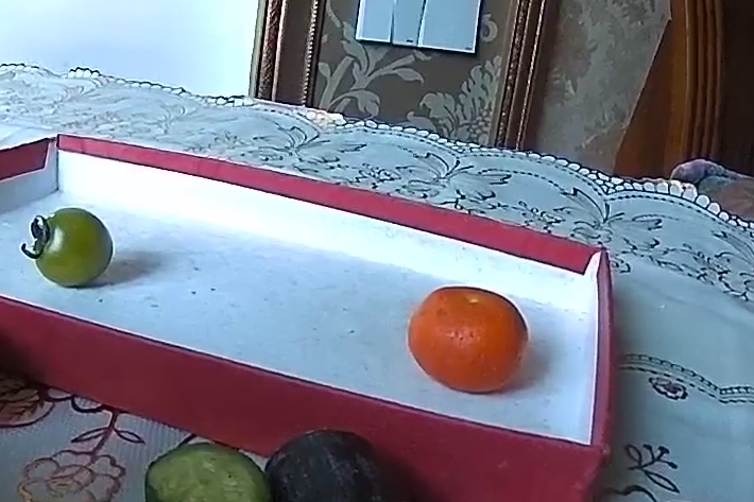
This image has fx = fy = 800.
Q1. Would a block dropped immediately to the image-right of the yellow-green tomato located at (66,247) crowd the space between the yellow-green tomato located at (66,247) and the orange located at (467,339)?
A1. Yes

Q2. From the camera's viewpoint, would 'go right of the orange located at (467,339)' be a good hint for finding the yellow-green tomato located at (66,247)?
A2. No

Q3. If a level laser beam moves upward across the image from its bottom, which of the orange located at (467,339) or the yellow-green tomato located at (66,247) does it cross first?
A3. The orange

Q4. Taking max over x of the image's centre point and the tray located at (250,310), which would be picked, the centre or the object?
A4. The centre

Q5. Looking at a transparency of this image from its reverse side, is the tray located at (250,310) to the left or right?
A5. Right

